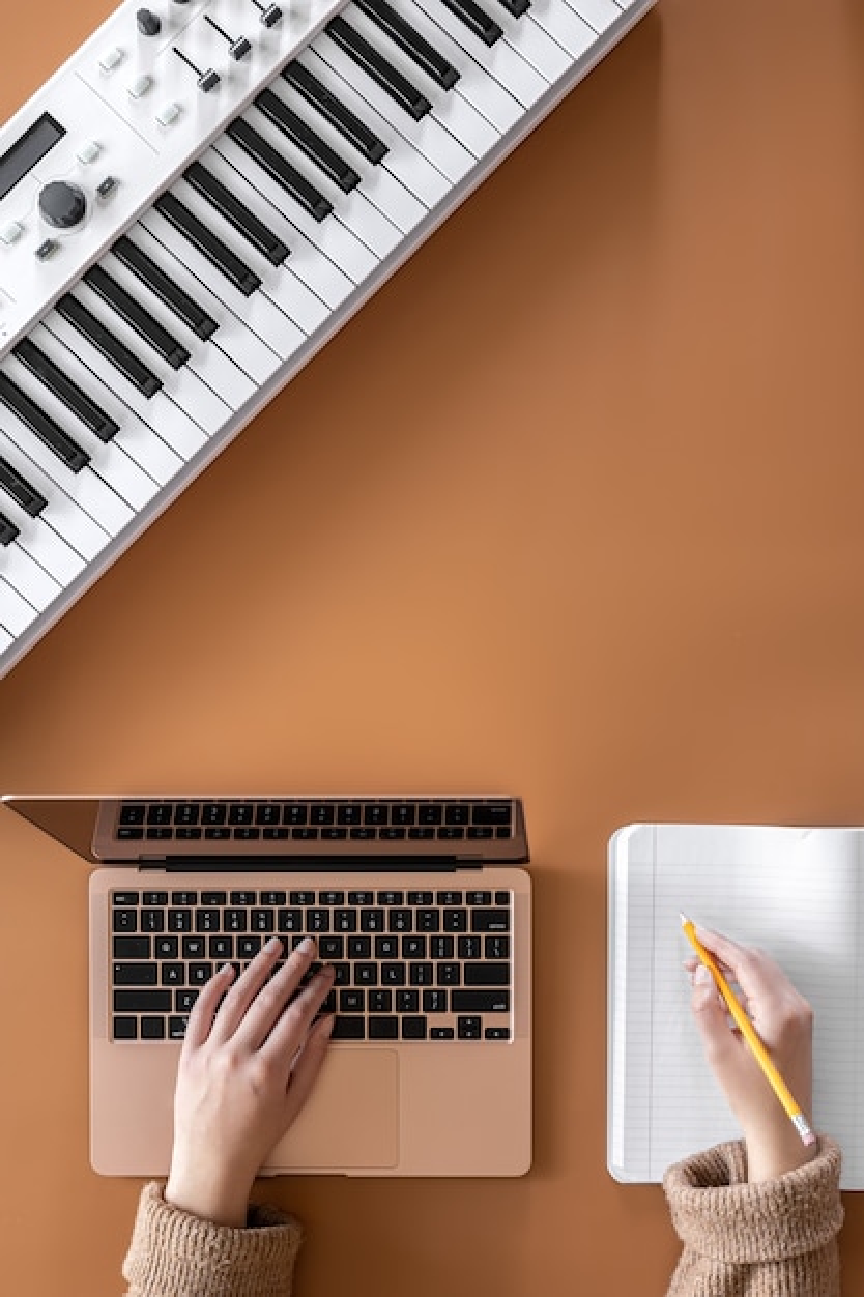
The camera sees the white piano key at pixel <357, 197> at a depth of 152 cm.
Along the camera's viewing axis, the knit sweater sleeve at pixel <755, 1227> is 156 cm out.
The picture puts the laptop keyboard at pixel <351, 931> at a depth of 162 cm.
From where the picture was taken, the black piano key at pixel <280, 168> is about 152 cm away.
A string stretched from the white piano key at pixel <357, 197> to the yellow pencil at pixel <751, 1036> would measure 63 cm.
